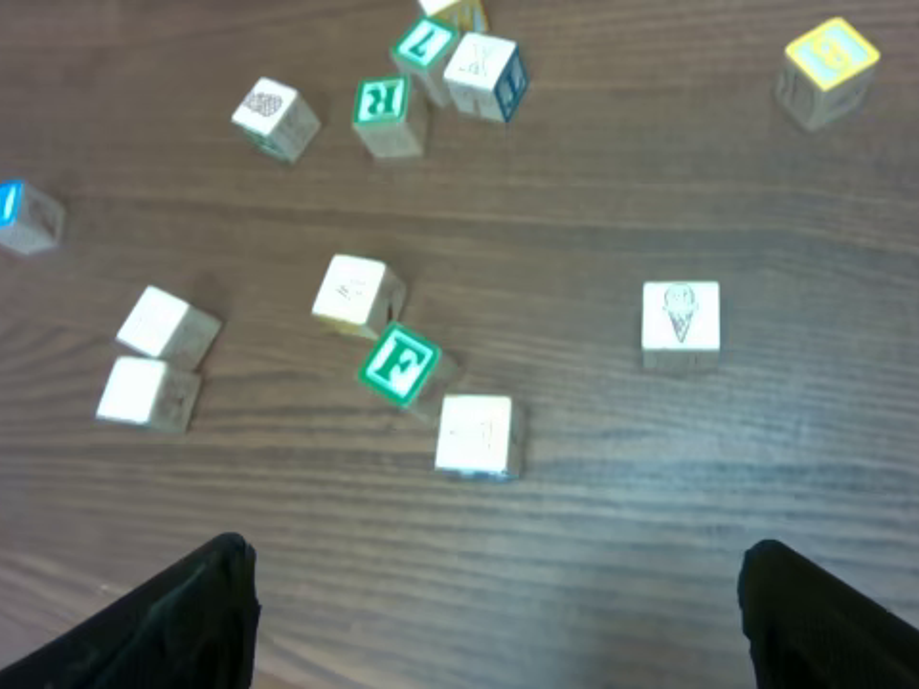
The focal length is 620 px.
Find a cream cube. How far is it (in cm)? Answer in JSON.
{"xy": [167, 332], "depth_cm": 30.8}
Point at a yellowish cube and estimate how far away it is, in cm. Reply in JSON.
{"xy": [828, 75], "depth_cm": 27.0}
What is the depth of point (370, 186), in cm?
34.7
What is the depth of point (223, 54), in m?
0.414
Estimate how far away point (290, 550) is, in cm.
28.6
